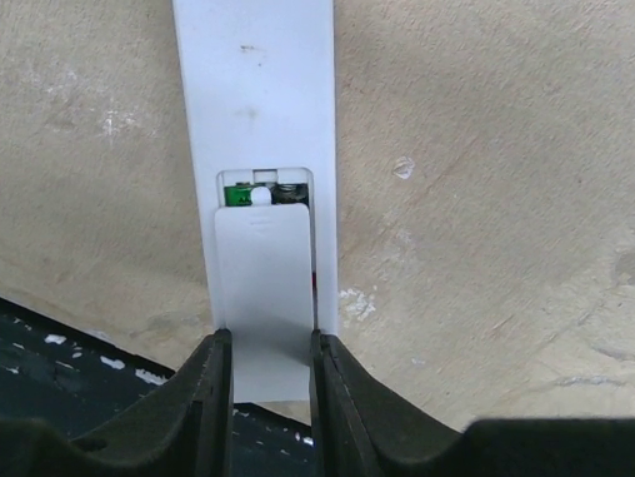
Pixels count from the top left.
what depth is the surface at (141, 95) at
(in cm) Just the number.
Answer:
14.5
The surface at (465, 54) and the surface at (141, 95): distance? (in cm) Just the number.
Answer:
8.6
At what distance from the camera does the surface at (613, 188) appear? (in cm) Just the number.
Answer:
15.9
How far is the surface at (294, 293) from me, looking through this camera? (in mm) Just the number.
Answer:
144
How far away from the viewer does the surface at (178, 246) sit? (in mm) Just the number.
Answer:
164
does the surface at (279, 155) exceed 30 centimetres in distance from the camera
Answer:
no
